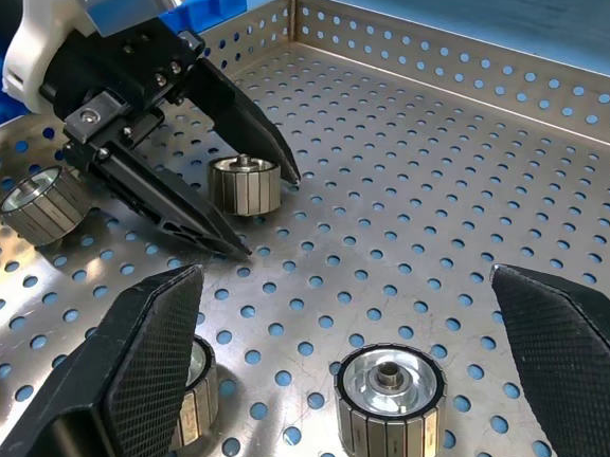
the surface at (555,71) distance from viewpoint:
11 in
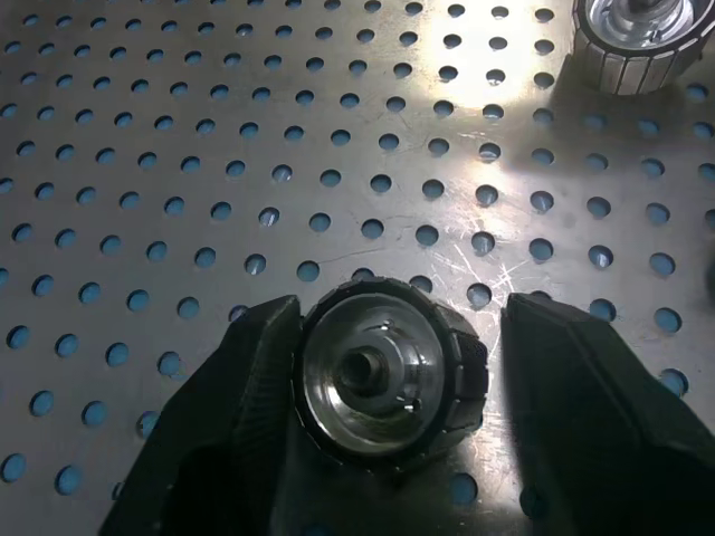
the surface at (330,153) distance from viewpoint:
5 in
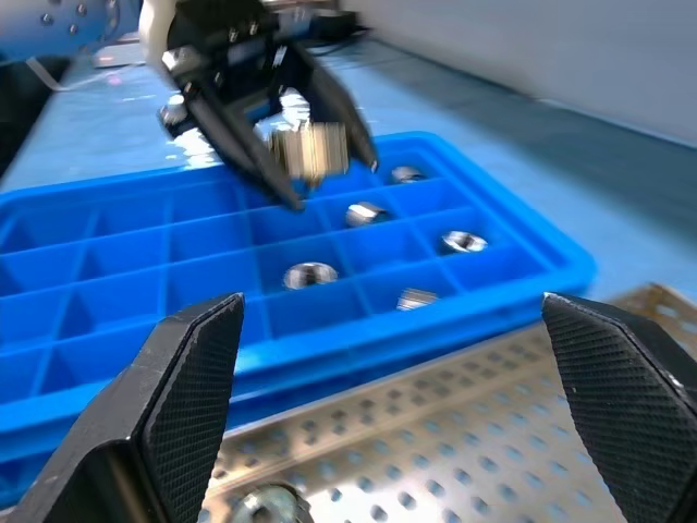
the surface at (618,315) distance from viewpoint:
3 in
